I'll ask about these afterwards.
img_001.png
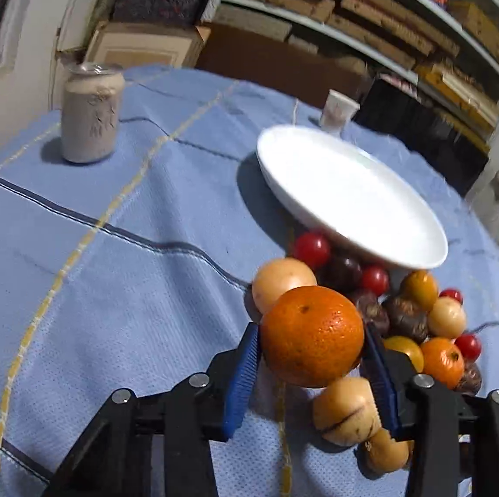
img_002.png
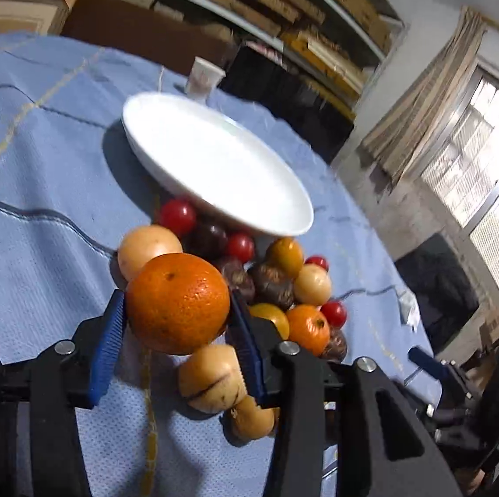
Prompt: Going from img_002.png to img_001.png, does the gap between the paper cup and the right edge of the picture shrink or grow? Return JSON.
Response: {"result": "shrink"}

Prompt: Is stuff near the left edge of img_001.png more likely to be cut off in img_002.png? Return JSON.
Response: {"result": "yes"}

